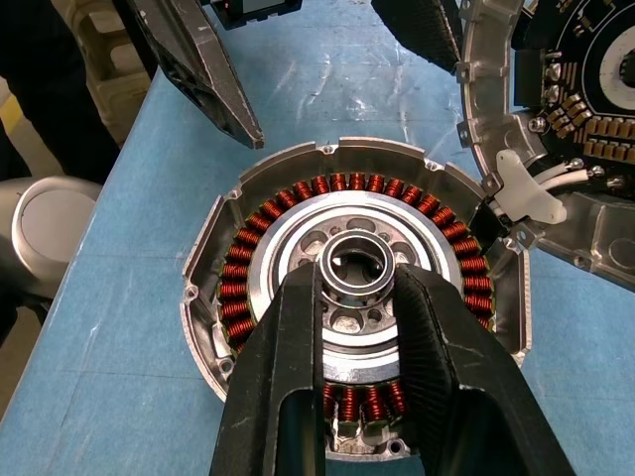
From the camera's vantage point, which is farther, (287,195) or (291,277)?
(287,195)

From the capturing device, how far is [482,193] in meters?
0.117

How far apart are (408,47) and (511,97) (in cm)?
5.7

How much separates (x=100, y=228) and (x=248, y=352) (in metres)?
0.121

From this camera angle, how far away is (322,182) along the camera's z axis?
0.131 m

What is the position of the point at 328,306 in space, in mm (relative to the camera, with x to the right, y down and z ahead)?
(4, 16, 100)

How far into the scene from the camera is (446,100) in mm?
192

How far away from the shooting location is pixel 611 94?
82 mm

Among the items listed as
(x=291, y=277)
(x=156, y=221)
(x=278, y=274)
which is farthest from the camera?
(x=156, y=221)

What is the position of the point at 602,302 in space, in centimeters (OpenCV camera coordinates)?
(10.1, 2.1, 13.7)

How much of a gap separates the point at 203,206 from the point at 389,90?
0.108 metres

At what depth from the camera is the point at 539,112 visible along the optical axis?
99 millimetres

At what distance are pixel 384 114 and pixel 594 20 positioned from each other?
10.9 centimetres

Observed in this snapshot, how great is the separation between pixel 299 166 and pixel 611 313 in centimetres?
11.8

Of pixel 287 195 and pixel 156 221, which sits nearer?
pixel 287 195

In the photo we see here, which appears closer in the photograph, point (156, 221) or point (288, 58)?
point (156, 221)

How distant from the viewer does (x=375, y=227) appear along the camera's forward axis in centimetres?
11.7

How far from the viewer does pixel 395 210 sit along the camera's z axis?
0.121 m

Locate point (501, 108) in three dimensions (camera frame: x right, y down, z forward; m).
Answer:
(0.050, -0.035, 0.104)

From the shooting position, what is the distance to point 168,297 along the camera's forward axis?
0.142 metres

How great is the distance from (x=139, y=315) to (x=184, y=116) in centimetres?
10.2

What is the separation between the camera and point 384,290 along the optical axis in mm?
101

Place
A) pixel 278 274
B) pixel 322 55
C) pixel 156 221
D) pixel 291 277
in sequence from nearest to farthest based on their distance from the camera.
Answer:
pixel 291 277, pixel 278 274, pixel 156 221, pixel 322 55
